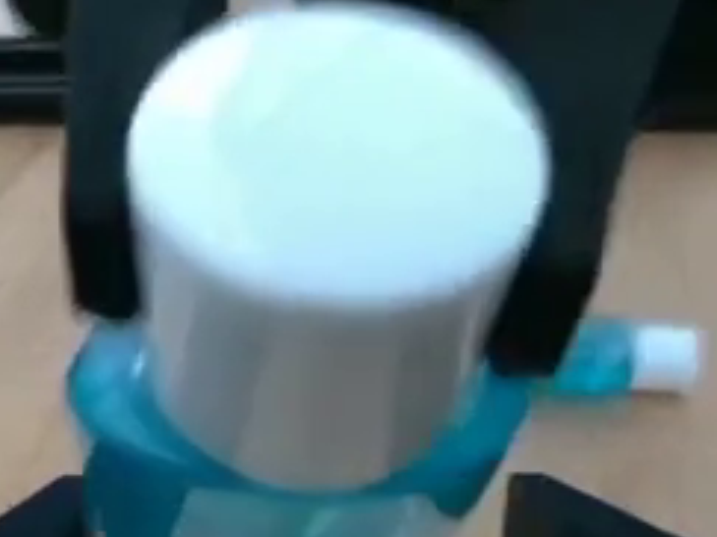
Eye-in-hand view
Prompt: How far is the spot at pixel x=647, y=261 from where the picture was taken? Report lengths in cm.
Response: About 40.4 centimetres

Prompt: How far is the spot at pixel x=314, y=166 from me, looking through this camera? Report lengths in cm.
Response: About 5.4 centimetres

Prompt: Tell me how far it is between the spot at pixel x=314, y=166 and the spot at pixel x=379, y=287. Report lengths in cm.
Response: About 0.8 centimetres

